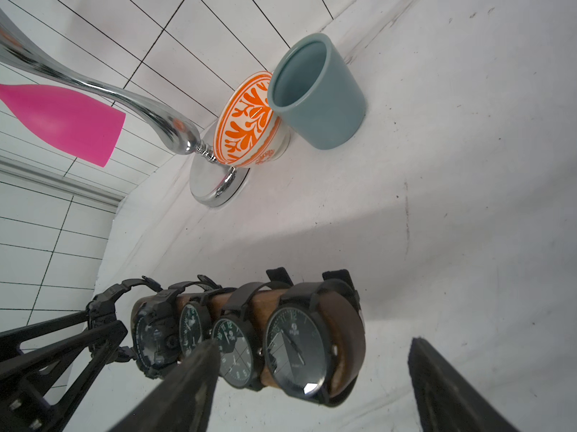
[request] If both were identical tools, which would look larger to this wrist camera, the watch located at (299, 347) or the blue-grey cup?
[reply] the watch
[request] If the gripper always grabs whichever remaining object is closest to the camera, would it grab the blue-grey cup earlier than the watch?
[reply] no
